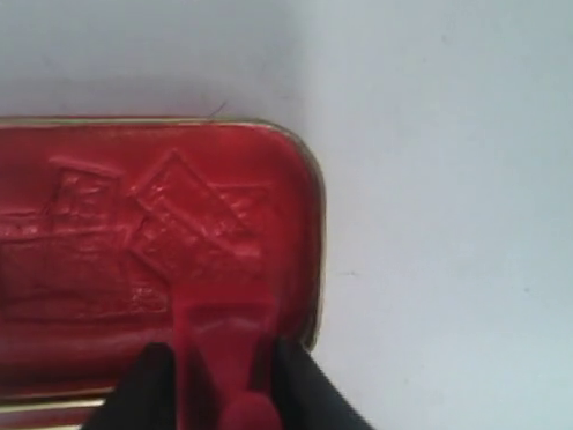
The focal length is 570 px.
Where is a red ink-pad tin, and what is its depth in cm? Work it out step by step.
Location: (25, 246)
Opposite edges: (83, 118), (98, 394)
Span in pixels = √((98 − 83)² + (394 − 118)²) = 276 px
True span ≈ 8.7 cm
Depth = focal length × true span ÷ span in pixels = 570 × 8.7 ÷ 276 = 18.0 cm
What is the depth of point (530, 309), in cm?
20.6
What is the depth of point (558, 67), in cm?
19.7
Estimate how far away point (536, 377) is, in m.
0.21
